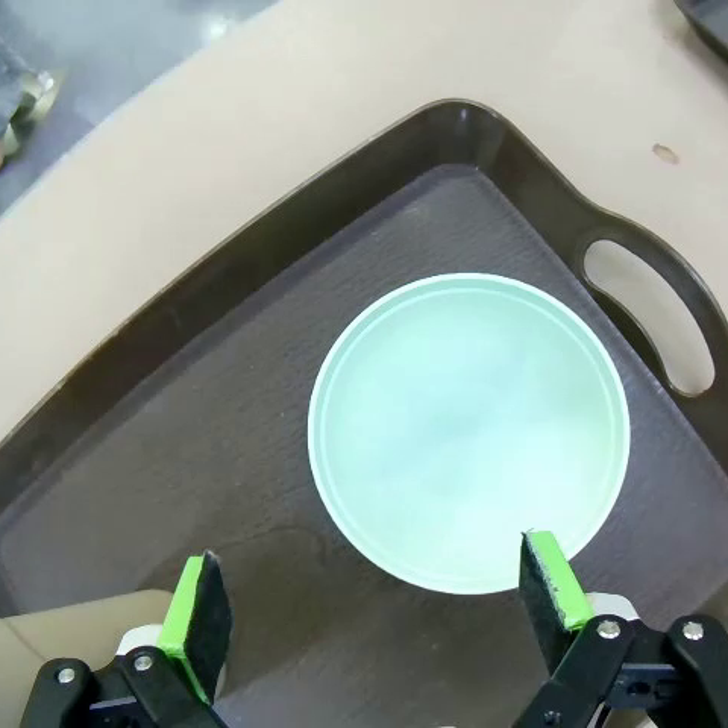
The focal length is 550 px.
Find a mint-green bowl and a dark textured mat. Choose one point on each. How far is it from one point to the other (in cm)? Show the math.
Mint-green bowl: at (467, 433), depth: about 19.8 cm
Dark textured mat: at (173, 457), depth: about 24.7 cm
Difference in the image plane: about 13.7 cm
Depth difference = 24.7 - 19.8 = 4.9 cm
Total distance = sqrt(difference in the image plane^2 + depth difference^2) = sqrt(13.7^2 + 4.9^2) = 14.5 cm
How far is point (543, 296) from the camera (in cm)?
19.2
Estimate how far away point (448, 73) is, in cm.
27.6
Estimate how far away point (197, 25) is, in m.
1.292
